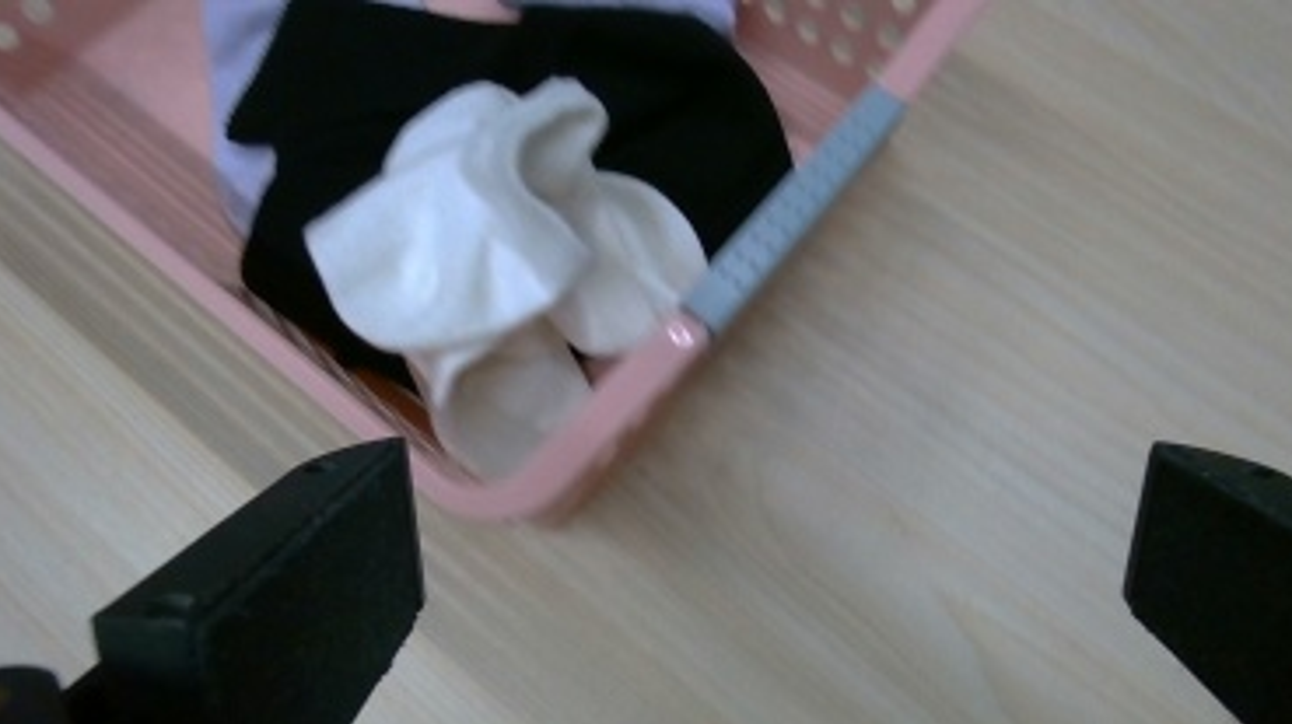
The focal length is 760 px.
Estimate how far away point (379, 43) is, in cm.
27.8
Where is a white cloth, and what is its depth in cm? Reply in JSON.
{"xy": [491, 246], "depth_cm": 20.3}
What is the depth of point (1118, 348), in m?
0.26
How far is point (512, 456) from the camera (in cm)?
22.3
